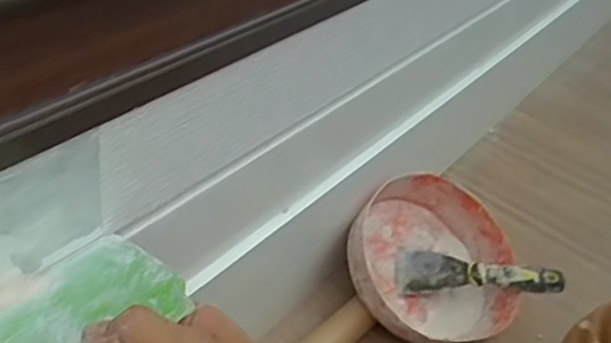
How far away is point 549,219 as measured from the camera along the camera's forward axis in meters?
1.005

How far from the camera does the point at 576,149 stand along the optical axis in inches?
46.42

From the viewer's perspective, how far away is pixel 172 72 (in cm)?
39.1

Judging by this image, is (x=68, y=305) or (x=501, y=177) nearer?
(x=68, y=305)

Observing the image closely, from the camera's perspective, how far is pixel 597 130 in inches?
48.66

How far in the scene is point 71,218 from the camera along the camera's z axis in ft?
1.294

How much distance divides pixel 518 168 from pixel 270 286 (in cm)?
54.5

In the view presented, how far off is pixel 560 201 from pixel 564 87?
1.254 ft

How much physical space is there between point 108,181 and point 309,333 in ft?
1.402

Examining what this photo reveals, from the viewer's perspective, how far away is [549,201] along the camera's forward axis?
1.043 meters

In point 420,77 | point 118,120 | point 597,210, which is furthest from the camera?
point 420,77

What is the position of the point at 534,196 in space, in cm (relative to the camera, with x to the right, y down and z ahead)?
(36.9, 3.9, 105.0)

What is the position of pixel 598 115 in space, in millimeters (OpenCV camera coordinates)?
(572, -111, 1283)

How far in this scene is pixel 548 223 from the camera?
99.6 centimetres

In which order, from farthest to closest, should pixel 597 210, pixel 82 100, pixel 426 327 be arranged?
pixel 597 210 > pixel 426 327 > pixel 82 100

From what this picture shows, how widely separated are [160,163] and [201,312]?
6.16 inches

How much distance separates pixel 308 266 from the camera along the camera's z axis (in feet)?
2.590

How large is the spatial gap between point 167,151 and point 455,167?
753mm

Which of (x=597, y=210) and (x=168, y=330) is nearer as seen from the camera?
(x=168, y=330)

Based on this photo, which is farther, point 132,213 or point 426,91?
point 426,91

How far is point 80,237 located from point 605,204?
911 mm

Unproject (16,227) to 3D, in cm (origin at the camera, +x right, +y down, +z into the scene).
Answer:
(-16.9, 3.3, 35.8)

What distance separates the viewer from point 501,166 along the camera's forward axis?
1.109m
